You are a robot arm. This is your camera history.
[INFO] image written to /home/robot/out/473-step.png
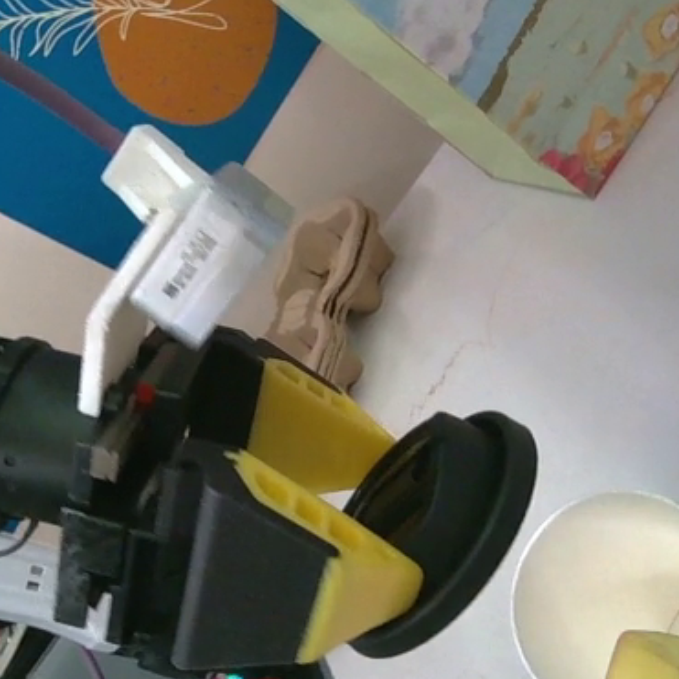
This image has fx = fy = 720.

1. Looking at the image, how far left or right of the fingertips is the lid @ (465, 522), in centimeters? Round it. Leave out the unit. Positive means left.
-6
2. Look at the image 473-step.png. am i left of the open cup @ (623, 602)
Yes
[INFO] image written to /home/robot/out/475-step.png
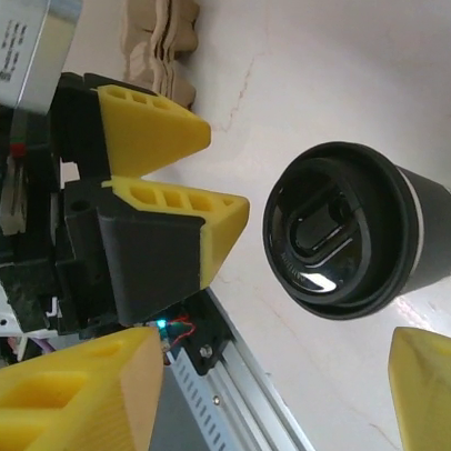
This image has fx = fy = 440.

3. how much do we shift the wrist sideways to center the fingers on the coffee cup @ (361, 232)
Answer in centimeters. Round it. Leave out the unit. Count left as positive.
-4
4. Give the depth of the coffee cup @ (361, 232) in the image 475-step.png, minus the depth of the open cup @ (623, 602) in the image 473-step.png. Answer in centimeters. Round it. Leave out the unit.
-14
